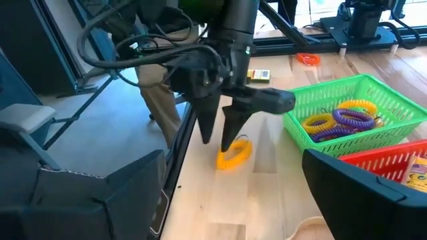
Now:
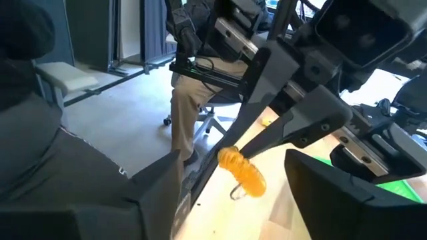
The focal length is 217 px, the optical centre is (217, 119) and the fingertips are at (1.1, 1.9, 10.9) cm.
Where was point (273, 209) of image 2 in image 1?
[255, 160]
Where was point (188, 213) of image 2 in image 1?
[170, 199]
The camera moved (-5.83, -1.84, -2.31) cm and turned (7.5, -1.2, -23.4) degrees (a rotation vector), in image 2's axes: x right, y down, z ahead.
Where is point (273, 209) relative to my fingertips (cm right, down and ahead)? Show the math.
In image 1: (255, 160)
Lens distortion: small
Corrected for the turn = (255, 160) rotated by (-7.5, 1.2, 23.4) degrees = (235, 203)
Disparity in x = 235 − 273 = -38 px
Pixels from centre = 235 − 217 = 18 px
Depth = (focal length × move right − pixels from centre × move ahead) / disparity = (217 × (-5.83) − 18 × (-2.31)) / (-38) = (-1265.11 − (-41.58)) / (-38) = -1223.53 / (-38) = 32.2 cm
Right of the camera = (x − centre x) × depth / focal length = (273 − 217) × 32.2 / 217 = 8.3 cm
Down from the camera = (y − centre y) × depth / focal length = (209 − 119) × 32.2 / 217 = 13.4 cm
From the fingertips = (right, down, depth) − fingertips = (8.3, 13.4, 32.2) − (1.1, 1.9, 10.9) = (7.2, 11.5, 21.3) cm
Between the fingers? no
